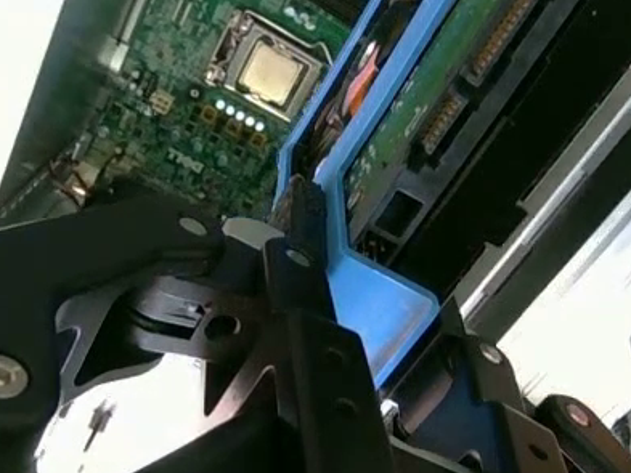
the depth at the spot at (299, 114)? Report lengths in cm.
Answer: 44 centimeters
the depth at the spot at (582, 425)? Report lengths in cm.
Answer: 12 centimeters
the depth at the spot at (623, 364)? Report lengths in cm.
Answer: 55 centimeters
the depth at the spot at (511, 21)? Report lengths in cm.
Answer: 12 centimeters
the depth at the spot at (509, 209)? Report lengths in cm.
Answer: 14 centimeters
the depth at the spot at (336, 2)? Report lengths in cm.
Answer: 40 centimeters
